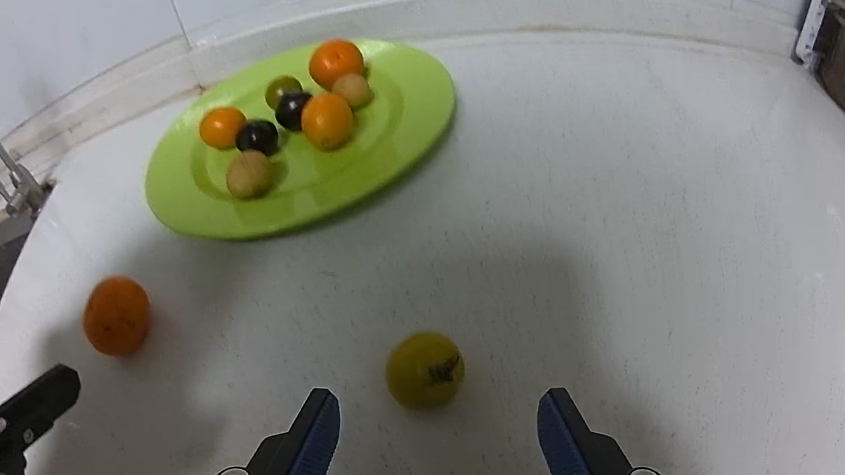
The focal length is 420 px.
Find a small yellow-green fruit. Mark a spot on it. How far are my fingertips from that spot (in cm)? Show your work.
Where the fingertips would meet: pixel (441, 399), depth ≈ 12.9 cm
Small yellow-green fruit: pixel (424, 368), depth ≈ 14.0 cm
Ahead = object depth - fingertip depth = 14.0 - 12.9 = 1.1 cm
Right of the fingertips ≈ -0.6 cm
Down from the fingertips ≈ -0.8 cm
Straight-line distance = √(ahead² + right² + down²) = √(1.1² + (-0.6)² + (-0.8)²) = 1.5 cm
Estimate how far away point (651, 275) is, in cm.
18.1
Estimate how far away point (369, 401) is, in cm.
15.9
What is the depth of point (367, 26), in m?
0.319
